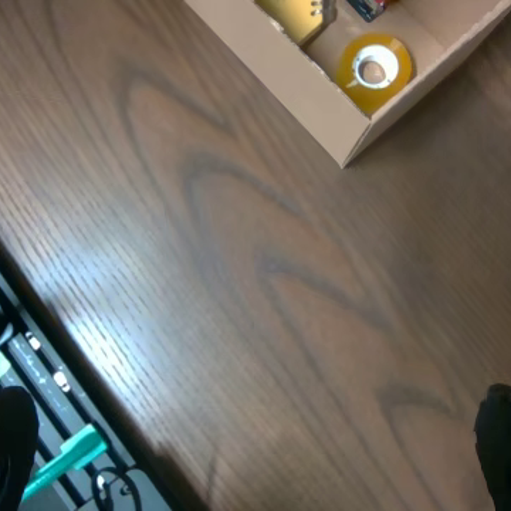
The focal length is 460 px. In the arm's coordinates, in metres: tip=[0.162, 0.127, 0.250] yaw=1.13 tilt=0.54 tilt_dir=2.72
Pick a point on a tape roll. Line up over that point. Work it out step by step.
Tape roll: pixel (375, 70)
Spot straight below the gripper: (255, 336)
Gap right in the image ~ 0.094 m
Gap up in the image ~ 0.209 m
Image right, in the arm's axes = (cos(yaw), sin(yaw)) = (cos(1.13), sin(1.13)) = (0.427, 0.904)
Image up, in the arm's axes = (-sin(yaw), cos(yaw)) = (-0.904, 0.427)
Move = gap right * image right + gap up * image up = 0.094 * (0.427, 0.904) + 0.209 * (-0.904, 0.427) = (-0.149, 0.174) m
Target = tip + move = (0.162, 0.127) + (-0.149, 0.174) = (0.013, 0.301) m
Distance to move = sqrt((-0.149)**2 + 0.174**2) = 0.229 m
Already lined up (within 0.02 m)? 0.229 >= 0.02, so no
